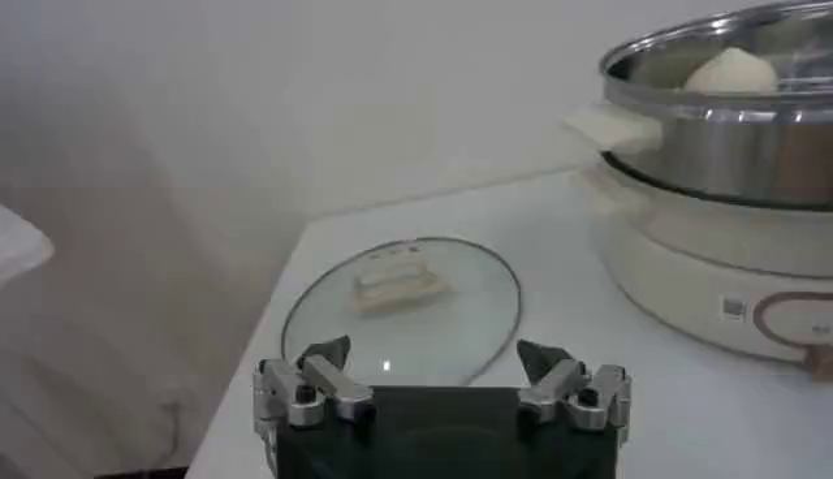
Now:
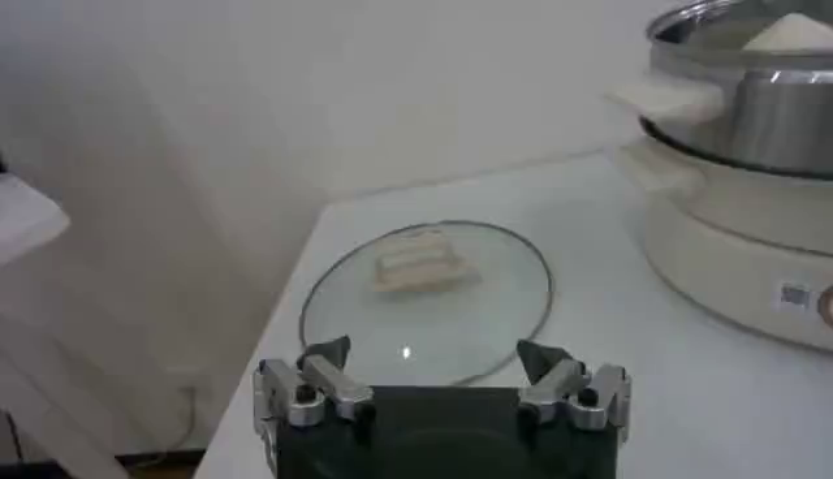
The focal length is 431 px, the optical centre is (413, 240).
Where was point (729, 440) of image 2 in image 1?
[679, 444]
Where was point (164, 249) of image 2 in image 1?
[145, 267]
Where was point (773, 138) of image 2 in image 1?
[707, 168]
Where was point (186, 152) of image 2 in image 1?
[167, 173]
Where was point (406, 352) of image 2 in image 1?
[386, 365]
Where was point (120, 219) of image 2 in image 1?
[100, 239]
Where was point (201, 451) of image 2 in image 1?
[184, 468]
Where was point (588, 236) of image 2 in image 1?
[557, 251]
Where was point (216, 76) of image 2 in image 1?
[196, 98]
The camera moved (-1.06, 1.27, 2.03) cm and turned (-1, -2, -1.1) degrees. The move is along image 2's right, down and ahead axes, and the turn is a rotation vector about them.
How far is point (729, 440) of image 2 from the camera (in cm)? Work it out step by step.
In image 1: (679, 444)
Lens distortion: small
With the camera's turn undone = (679, 444) rotated by (1, 2, 1.1) degrees = (694, 445)
Disparity in x = 694 - 729 = -35 px
Pixels from centre = 694 - 413 = 281 px
Depth = (focal length × move right - pixels from centre × move ahead) / disparity = (431 × (-1.06) - 281 × 2.03) / (-35) = (-456.86 - 570.43) / (-35) = -1027.29 / (-35) = 29.4 cm
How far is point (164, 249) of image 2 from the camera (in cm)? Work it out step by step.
In image 1: (145, 267)
Lens distortion: small
With the camera's turn undone = (145, 267) rotated by (1, 2, 1.1) degrees = (165, 254)
Disparity in y = 254 - 249 = 5 px, too small to triangulate
Depth by eye ≈ 87.2 cm
